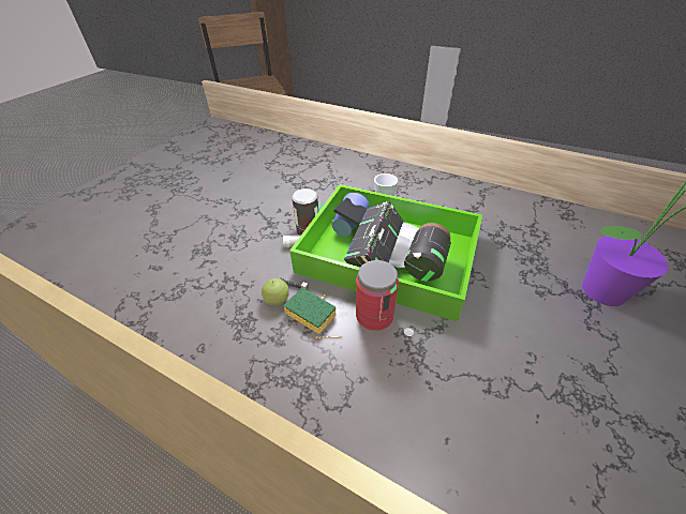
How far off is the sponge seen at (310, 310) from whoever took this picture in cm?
From the viewpoint of this photo, the sponge seen at (310, 310) is 76.0 cm away.
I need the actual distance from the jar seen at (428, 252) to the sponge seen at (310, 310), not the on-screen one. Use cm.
Taking depth into account, the jar seen at (428, 252) and the sponge seen at (310, 310) are 28.3 cm apart.
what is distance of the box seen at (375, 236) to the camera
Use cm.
The distance from the camera to the box seen at (375, 236) comes out to 79.4 cm.
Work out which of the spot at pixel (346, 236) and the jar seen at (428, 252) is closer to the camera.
Of the spot at pixel (346, 236) and the jar seen at (428, 252), the camera is closer to the jar seen at (428, 252).
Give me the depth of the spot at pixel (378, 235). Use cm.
The spot at pixel (378, 235) appears at a camera distance of 80.4 cm.
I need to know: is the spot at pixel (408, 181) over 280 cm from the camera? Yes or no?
No.
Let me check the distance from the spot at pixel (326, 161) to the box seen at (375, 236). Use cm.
Between the spot at pixel (326, 161) and the box seen at (375, 236), the distance is 57.9 cm.
